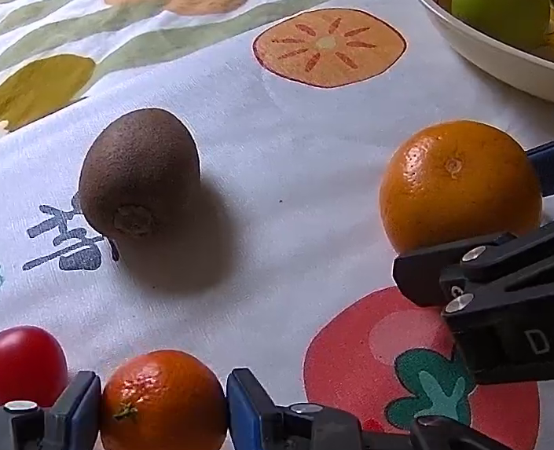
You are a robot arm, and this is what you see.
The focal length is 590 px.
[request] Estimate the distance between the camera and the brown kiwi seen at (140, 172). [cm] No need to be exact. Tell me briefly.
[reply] Depth: 22cm.
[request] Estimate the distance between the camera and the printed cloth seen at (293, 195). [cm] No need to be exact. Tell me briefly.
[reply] Depth: 24cm.
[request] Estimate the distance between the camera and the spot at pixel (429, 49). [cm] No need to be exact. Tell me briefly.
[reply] Depth: 30cm.
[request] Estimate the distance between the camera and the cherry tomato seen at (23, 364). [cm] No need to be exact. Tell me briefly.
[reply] Depth: 17cm.
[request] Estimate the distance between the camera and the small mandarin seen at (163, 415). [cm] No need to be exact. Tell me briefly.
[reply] Depth: 13cm.
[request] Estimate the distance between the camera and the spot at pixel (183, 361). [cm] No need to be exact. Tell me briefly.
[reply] Depth: 14cm.
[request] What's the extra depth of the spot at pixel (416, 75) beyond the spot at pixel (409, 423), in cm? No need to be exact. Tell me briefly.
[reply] The spot at pixel (416, 75) is 12cm farther back.
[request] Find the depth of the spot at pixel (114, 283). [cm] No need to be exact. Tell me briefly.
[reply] 22cm or so.
